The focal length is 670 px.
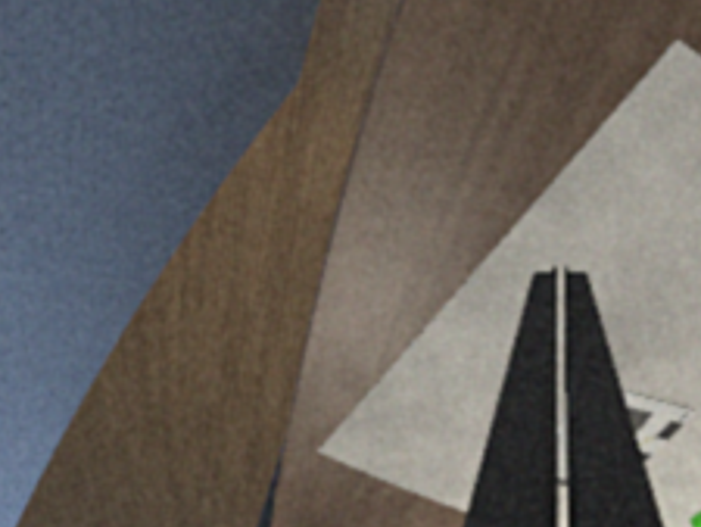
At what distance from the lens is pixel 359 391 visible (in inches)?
12.30

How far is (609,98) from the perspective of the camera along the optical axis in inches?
7.39

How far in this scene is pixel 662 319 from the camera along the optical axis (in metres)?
0.240

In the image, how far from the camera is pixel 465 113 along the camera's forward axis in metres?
0.205

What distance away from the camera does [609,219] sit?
0.709ft

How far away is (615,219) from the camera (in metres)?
0.215

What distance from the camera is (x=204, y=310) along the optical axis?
5.739 ft

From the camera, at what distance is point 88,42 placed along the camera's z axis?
46.2 centimetres

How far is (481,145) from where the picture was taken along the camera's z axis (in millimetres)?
211
